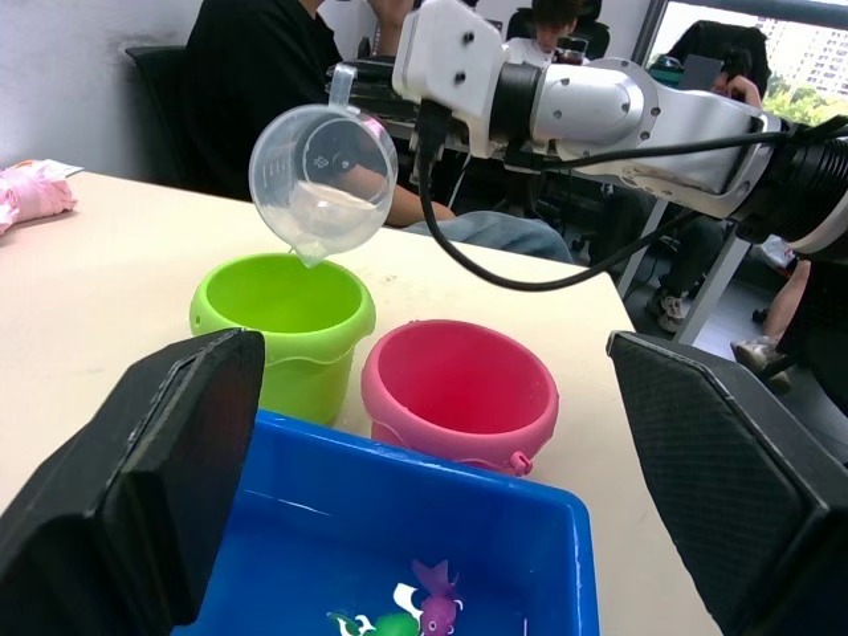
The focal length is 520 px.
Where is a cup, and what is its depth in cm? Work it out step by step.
Position in the image: (313, 363)
Endpoints: (195, 292), (352, 358)
Size in the image = sqrt((352 - 195)^2 + (358 - 292)^2) = 170 px
Real size ≈ 10.5 cm
Distance = focal length * real size / size in the image = 520 * 10.5 / 170 = 32.1 cm
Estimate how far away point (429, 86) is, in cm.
26.6
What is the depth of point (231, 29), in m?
0.841
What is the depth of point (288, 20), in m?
0.865
